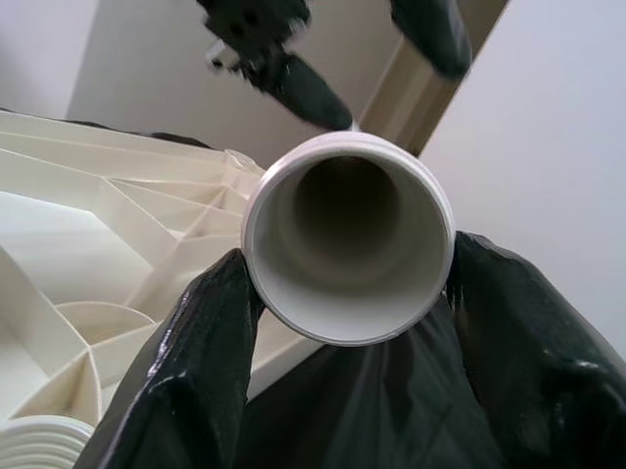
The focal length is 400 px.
Could you tell me how far apart pixel (x=408, y=298) and pixel (x=381, y=153) really are? Report lengths in cm.
Answer: 3.7
Along the optical axis, what's the offset from pixel (x=408, y=298) to pixel (x=21, y=220)? Report lengths in cm.
Answer: 17.5
Pixel (x=381, y=153): more than 3 cm from the lens or not?
Answer: Yes.
